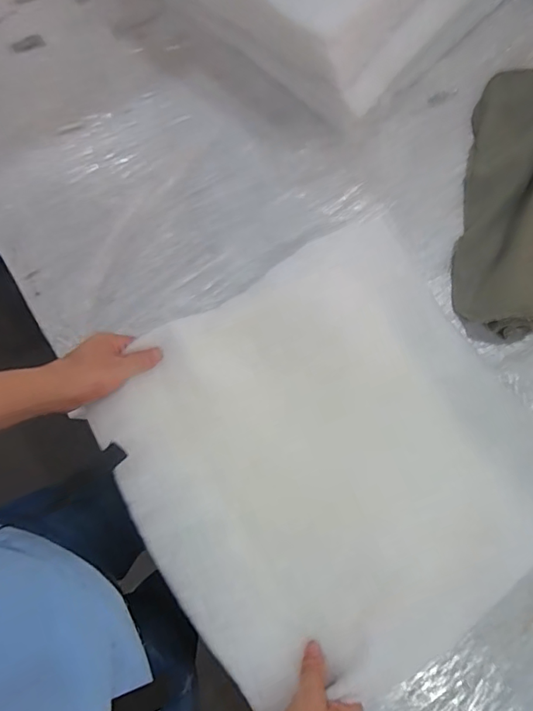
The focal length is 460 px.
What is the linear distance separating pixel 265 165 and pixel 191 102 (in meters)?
0.176

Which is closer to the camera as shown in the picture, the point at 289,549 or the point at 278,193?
the point at 289,549

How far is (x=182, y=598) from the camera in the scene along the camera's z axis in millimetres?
513

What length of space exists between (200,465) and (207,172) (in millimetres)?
483

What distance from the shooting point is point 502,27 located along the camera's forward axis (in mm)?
789

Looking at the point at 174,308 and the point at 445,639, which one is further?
the point at 174,308

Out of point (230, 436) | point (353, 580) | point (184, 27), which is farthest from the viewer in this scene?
point (184, 27)

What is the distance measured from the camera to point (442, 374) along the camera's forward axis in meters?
0.611

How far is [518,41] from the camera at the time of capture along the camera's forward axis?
31.14 inches

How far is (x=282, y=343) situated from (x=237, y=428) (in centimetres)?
12.7

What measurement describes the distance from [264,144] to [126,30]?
34.0cm

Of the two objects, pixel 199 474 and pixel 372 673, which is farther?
pixel 199 474

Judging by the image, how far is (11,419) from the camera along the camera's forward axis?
506mm

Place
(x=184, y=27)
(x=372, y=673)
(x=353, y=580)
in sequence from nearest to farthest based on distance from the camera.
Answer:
(x=372, y=673) < (x=353, y=580) < (x=184, y=27)

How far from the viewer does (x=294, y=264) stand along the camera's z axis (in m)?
0.627

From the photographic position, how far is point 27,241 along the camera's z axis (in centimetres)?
77.9

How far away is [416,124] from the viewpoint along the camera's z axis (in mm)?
769

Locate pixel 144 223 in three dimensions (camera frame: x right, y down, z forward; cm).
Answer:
(-18.8, -20.5, 76.2)

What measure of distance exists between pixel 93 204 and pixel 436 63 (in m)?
0.614

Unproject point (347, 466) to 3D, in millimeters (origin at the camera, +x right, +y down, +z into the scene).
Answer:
(107, 145, 577)

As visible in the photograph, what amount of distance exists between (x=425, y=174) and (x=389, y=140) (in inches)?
3.29

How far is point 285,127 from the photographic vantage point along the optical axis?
78.3cm

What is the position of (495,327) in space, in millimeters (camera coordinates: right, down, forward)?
(343, -40, 653)
